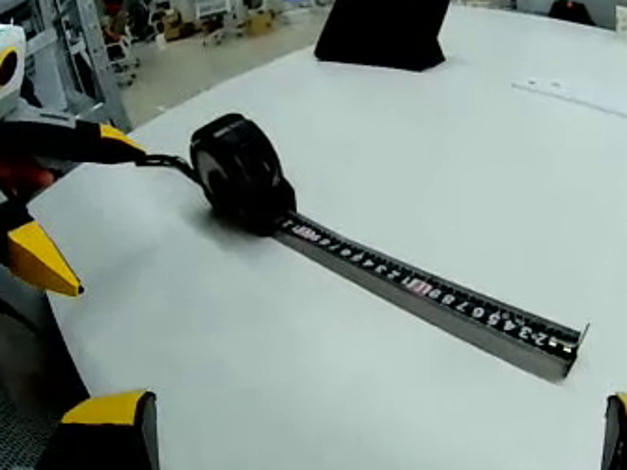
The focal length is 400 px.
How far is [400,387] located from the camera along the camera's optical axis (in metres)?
0.201

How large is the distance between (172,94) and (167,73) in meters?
0.680

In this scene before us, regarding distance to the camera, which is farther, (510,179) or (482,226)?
(510,179)

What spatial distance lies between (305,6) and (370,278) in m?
4.819

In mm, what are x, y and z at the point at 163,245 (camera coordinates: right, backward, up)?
(-133, -332, -11)

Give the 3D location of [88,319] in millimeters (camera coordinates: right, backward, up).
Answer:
(-184, -278, -70)

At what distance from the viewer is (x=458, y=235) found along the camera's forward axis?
0.910ft

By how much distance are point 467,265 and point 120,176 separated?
1.348 ft

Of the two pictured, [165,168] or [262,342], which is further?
[165,168]

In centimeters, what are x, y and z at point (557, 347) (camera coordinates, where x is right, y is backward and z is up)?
(12.9, -17.9, -6.5)

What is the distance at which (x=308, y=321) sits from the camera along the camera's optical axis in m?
0.246

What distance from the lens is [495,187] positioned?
312 millimetres

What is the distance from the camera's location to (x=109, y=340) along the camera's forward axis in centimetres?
26.0

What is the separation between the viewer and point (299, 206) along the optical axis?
1.105ft

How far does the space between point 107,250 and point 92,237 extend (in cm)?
4.0

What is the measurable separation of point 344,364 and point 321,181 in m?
0.187

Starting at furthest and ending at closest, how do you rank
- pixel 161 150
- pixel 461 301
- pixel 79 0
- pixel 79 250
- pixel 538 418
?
pixel 79 0 > pixel 161 150 > pixel 79 250 > pixel 461 301 > pixel 538 418

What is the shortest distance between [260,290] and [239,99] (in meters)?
0.381

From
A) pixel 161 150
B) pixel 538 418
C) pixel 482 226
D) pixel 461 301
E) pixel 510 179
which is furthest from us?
pixel 161 150

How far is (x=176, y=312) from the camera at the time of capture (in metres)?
0.271

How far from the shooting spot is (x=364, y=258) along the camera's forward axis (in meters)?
0.266

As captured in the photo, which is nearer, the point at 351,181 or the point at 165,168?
the point at 351,181

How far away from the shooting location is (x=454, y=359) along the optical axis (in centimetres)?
20.6
